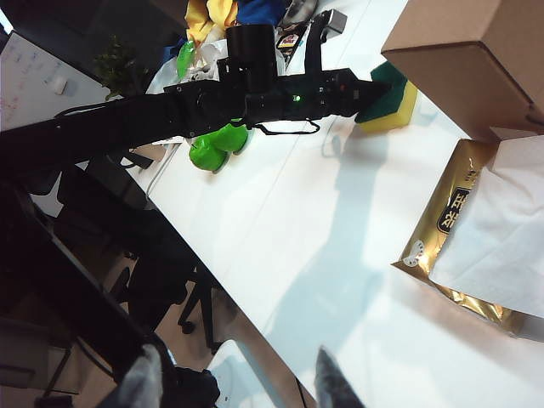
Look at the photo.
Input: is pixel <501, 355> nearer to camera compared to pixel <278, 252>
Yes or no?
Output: Yes
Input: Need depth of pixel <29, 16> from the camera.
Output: 309.9 centimetres
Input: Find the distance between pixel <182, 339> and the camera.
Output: 235.3 centimetres
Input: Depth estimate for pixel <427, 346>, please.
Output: 35.4 centimetres
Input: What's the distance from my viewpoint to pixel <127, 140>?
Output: 42.0 centimetres
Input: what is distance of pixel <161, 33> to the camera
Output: 362.9 centimetres
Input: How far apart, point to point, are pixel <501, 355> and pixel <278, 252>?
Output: 33.7 centimetres
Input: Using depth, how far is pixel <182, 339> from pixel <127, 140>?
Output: 217.1 centimetres
